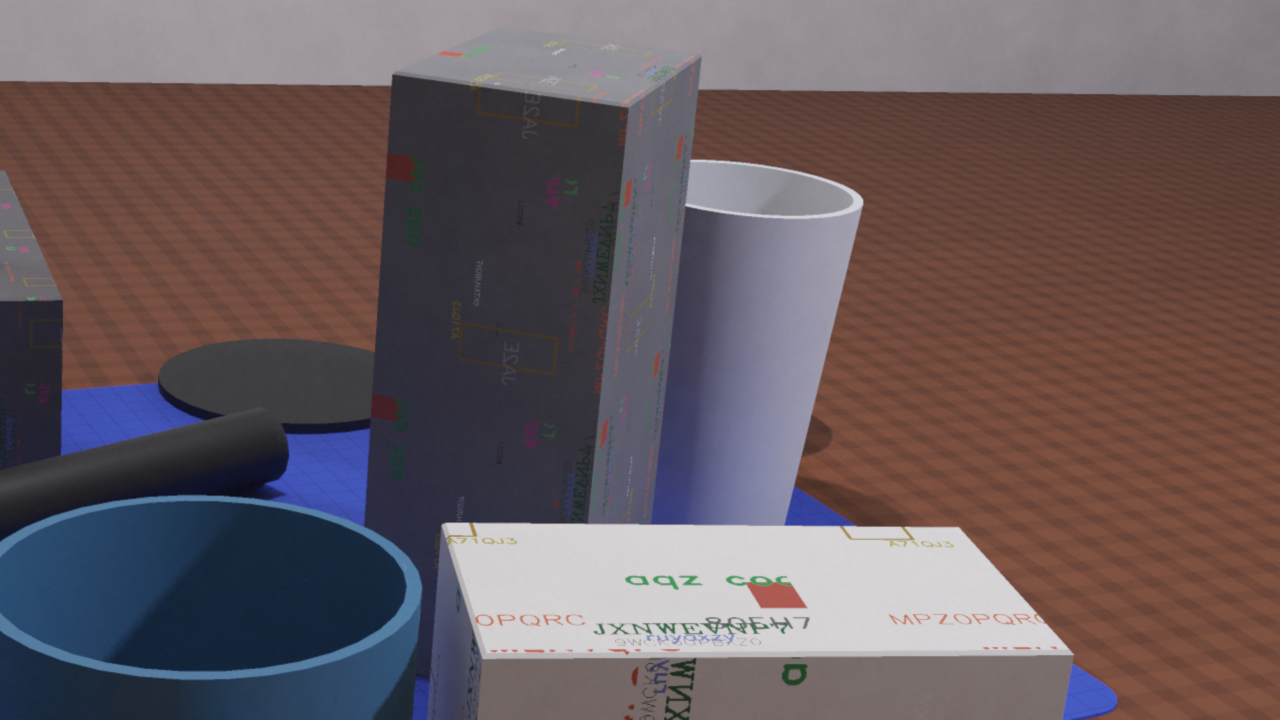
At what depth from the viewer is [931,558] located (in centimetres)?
44.6

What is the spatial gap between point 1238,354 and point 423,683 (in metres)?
0.523

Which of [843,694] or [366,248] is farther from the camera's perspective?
[366,248]

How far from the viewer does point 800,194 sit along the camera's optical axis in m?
0.672

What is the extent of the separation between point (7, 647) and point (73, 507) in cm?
23.0

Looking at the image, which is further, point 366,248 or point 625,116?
point 366,248

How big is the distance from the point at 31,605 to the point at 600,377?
155 mm

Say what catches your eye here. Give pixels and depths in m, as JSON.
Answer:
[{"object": "coaster", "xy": [275, 383], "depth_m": 0.745}]

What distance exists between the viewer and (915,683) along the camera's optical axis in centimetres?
40.1

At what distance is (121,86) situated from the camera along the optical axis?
1.264m

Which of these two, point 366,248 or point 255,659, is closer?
point 255,659

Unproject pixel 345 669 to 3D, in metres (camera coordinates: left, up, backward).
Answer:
(0.054, -0.057, -0.371)

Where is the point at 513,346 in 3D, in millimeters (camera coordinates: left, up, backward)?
(32, 3, -510)

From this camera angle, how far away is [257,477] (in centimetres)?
64.5

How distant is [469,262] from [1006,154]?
0.889 m

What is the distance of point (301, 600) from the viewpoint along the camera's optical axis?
43.9cm

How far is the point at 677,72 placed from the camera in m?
0.541

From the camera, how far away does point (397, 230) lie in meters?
0.509
